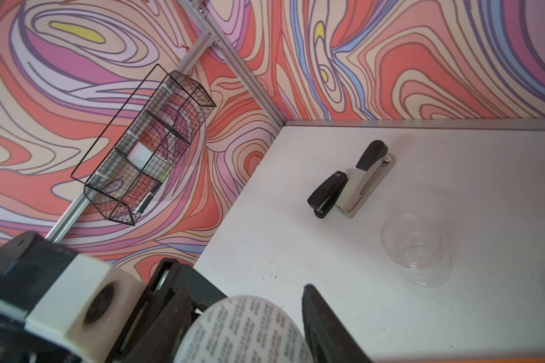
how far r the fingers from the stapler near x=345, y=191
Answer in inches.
Roughly 14.9 inches.
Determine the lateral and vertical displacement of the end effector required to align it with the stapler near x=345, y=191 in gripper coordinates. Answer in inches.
Right by 7.6 inches, then down by 4.6 inches.
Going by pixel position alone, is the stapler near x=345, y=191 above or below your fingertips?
Above.
